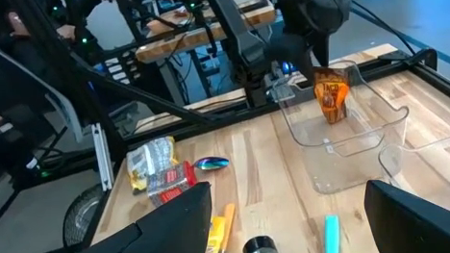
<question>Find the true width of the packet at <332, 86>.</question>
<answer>0.059 m.</answer>
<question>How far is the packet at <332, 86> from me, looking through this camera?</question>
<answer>0.606 m.</answer>
